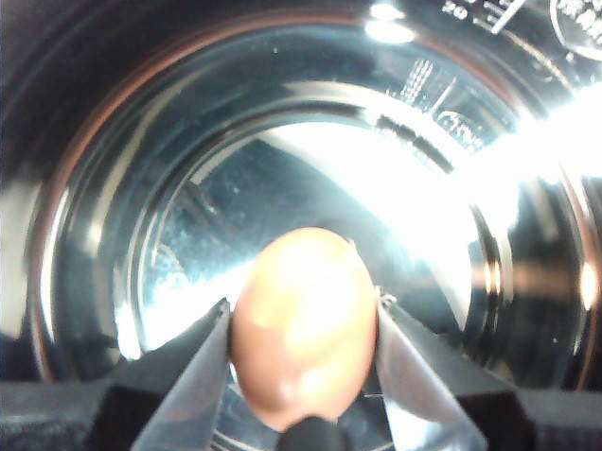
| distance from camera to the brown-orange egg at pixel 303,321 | 11 centimetres. |
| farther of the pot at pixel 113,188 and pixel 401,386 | The pot at pixel 113,188. |
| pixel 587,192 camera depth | 13 centimetres. |
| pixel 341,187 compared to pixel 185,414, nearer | Pixel 185,414. |
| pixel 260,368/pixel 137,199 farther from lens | Pixel 137,199. |
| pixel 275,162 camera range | 17 centimetres. |
